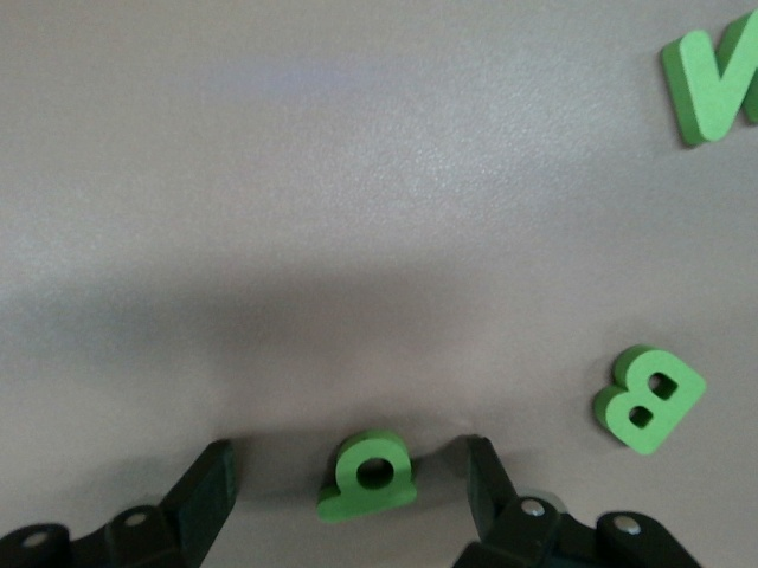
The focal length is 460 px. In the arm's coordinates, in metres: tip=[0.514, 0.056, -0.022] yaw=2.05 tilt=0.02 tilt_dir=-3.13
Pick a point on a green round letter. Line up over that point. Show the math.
Green round letter: at (368, 473)
Spot straight below the gripper: (351, 452)
Error right in the image ≈ 0.006 m
Error up in the image ≈ 0.000 m
Image right, in the arm's axes = (cos(yaw), sin(yaw)) = (cos(2.05), sin(2.05)) = (-0.461, 0.887)
Image up, in the arm's axes = (-sin(yaw), cos(yaw)) = (-0.887, -0.461)
Move = error right × image right + error up × image up = 0.006 × (-0.461, 0.887) + 0.000 × (-0.887, -0.461) = (-0.003, 0.005) m
New position = tip + move = (0.514, 0.056) + (-0.003, 0.005) = (0.511, 0.061) m
Distance to move = √((-0.003)² + 0.005²) = 0.006 m
Lined up to begin with (within 0.02 m)? 0.006 < 0.02, so yes
